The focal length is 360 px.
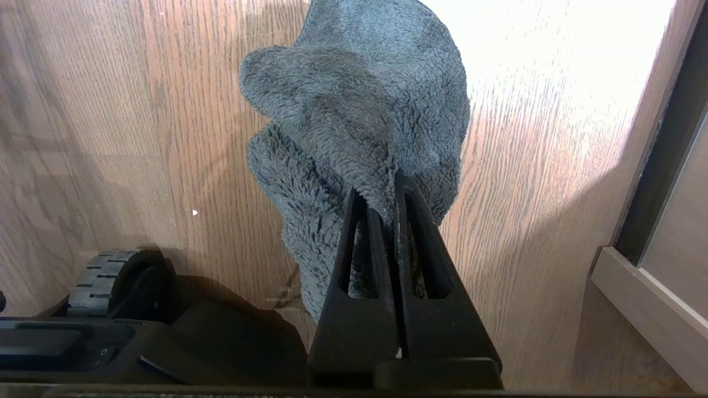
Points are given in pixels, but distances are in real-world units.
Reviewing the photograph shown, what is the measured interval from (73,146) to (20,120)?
0.07 meters

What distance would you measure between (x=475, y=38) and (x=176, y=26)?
35.1cm

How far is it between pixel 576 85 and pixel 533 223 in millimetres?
188

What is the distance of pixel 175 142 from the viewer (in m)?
0.48

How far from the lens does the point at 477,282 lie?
556mm

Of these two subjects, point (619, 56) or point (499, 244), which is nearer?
point (619, 56)

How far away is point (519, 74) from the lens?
0.43 meters

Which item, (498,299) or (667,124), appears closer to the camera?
(667,124)

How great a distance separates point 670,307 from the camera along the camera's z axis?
41.0 cm

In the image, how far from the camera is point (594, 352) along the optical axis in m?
0.59

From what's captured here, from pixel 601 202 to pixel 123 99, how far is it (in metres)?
0.65

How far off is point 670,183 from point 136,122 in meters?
0.67

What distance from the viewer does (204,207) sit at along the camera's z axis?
515 millimetres

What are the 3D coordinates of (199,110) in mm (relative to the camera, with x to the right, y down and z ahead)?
(-200, -120, 458)

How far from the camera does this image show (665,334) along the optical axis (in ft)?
1.37

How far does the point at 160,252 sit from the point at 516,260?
0.54 meters

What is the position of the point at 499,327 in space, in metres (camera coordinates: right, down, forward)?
(0.237, 0.202, 0.587)

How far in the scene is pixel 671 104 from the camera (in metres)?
0.43

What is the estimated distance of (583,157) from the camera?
466 millimetres

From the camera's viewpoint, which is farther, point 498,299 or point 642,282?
point 498,299

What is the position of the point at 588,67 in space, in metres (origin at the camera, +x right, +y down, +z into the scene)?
(0.281, -0.165, 0.426)
